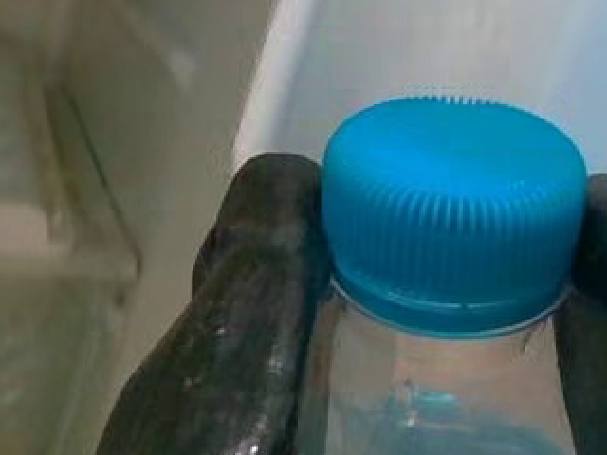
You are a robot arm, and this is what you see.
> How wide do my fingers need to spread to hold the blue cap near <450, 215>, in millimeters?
roughly 28 mm
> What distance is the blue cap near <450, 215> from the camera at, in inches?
Close to 3.0 in.
